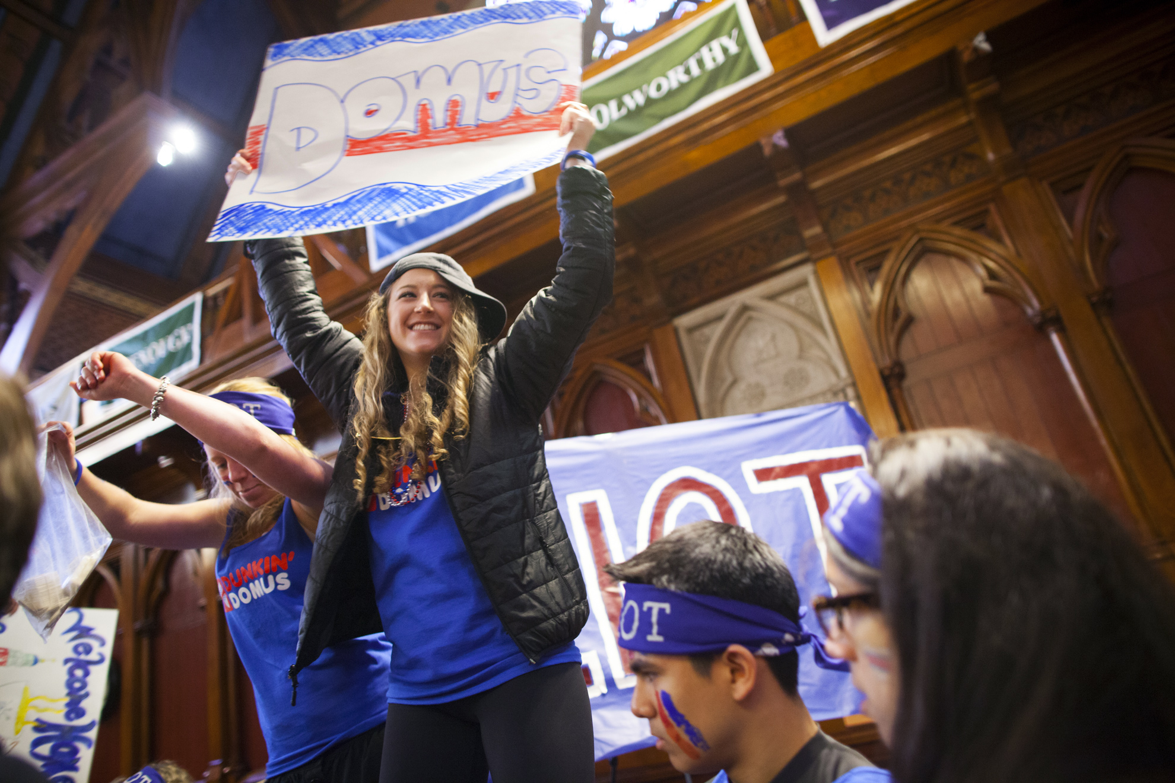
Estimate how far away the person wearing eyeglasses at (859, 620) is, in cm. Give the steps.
Opposite edges: (858, 472), (888, 746)
Actual span ≈ 25.7 cm
Span in pixels = √((888 − 858)² + (746 − 472)²) = 276 px
Focal length ≈ 680 px
Depth = focal length × actual span ÷ span in pixels = 680 × 25.7 ÷ 276 = 63.3 cm
